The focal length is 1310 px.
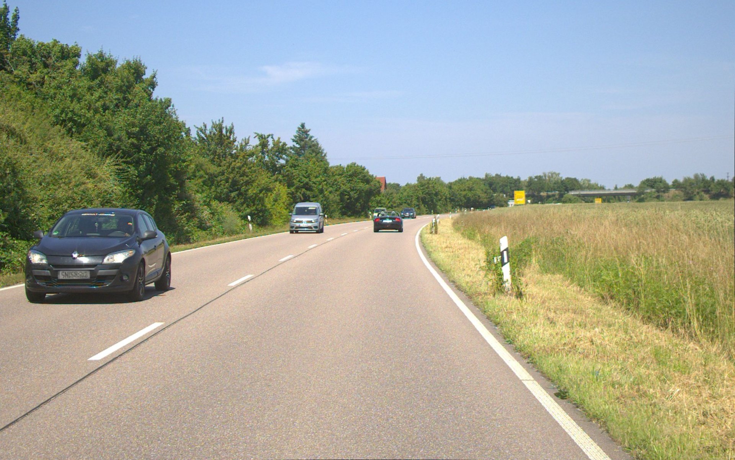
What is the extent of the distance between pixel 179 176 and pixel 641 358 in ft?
150

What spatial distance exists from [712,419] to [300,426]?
284 cm

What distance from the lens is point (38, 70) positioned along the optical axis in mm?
52383

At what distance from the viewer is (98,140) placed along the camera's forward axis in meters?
49.4

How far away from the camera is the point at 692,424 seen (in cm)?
879

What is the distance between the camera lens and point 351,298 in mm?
21027

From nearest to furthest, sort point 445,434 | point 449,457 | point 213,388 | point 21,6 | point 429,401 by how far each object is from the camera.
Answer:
point 449,457 < point 445,434 < point 429,401 < point 213,388 < point 21,6

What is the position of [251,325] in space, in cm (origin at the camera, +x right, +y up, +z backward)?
(-141, -123, -1634)

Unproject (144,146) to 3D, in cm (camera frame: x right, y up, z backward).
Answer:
(-903, 321, -5356)

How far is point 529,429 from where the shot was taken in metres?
8.95

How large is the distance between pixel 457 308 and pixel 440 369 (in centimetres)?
707

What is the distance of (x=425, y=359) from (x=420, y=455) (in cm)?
487

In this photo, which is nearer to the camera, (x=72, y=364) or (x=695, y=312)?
(x=72, y=364)

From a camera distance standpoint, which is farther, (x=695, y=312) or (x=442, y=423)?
(x=695, y=312)

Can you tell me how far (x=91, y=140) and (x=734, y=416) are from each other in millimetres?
41815

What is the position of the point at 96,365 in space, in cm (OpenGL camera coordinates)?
(-251, -130, -1225)

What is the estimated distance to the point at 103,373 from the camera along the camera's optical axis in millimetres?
11635

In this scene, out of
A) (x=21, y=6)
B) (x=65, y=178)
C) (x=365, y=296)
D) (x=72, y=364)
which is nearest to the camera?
(x=72, y=364)

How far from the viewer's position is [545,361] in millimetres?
12404

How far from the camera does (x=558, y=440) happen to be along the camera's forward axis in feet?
28.0

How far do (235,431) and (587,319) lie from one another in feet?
29.5

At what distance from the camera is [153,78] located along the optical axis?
192 feet

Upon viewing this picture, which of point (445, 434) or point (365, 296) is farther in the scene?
point (365, 296)
